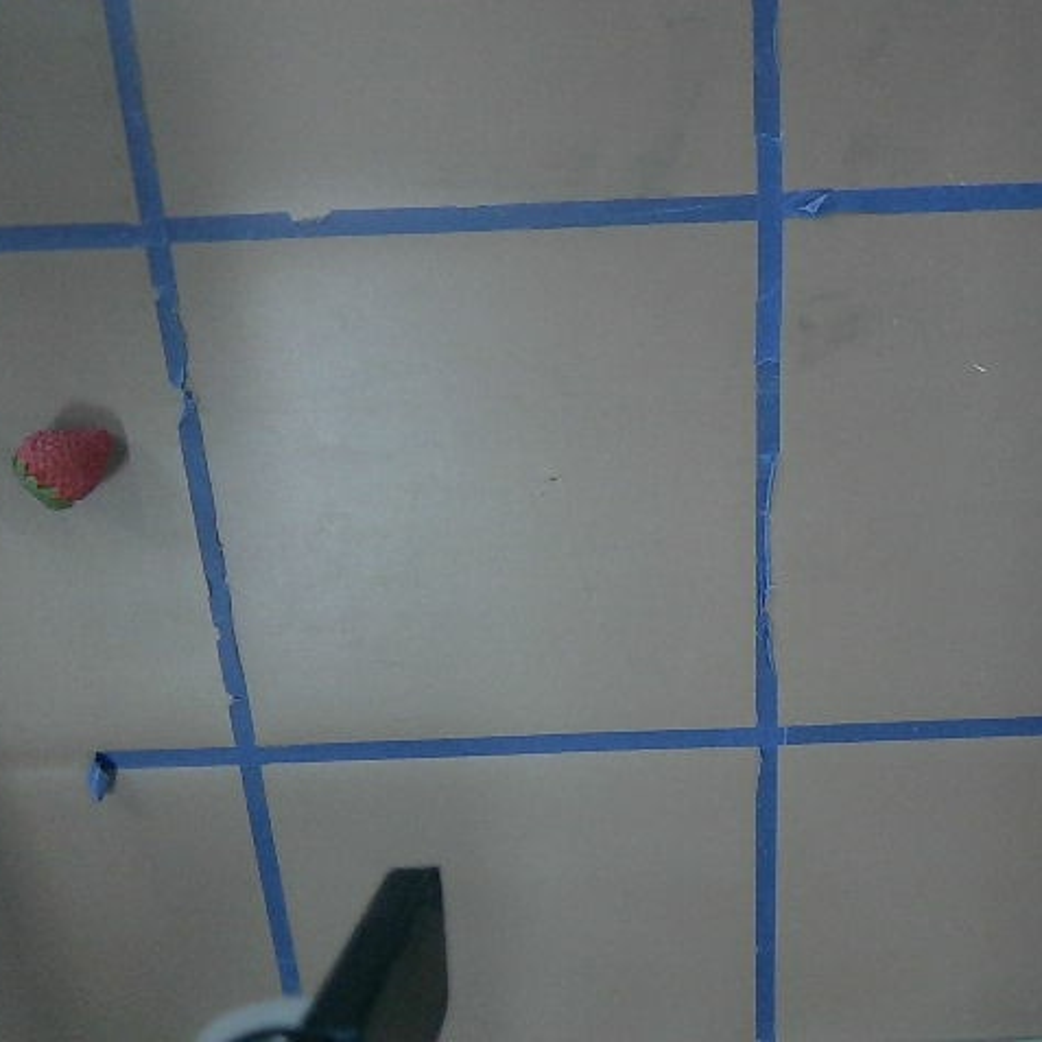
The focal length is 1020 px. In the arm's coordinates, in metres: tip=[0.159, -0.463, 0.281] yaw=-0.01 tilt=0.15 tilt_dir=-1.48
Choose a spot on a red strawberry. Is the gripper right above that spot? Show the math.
Red strawberry: at (62, 464)
Where the gripper would land: (692, 489)
Offset right in the picture ≈ -0.250 m
Offset up in the picture ≈ 0.022 m
Picture right, in the arm's axes = (cos(yaw), sin(yaw)) = (cos(-0.01), sin(-0.01)) = (1.000, -0.010)
Picture up, in the arm's axes = (-sin(yaw), cos(yaw)) = (0.010, 1.000)
Move = offset right · picture right + offset up · picture up = -0.250 · (1.000, -0.010) + 0.022 · (0.010, 1.000) = (-0.250, 0.024) m
New position = tip + move = (0.159, -0.463) + (-0.250, 0.024) = (-0.091, -0.439) m
Distance to move = √((-0.250)² + 0.024²) = 0.251 m
Lined up (within 0.02 m)? 0.251 ≥ 0.02, so no
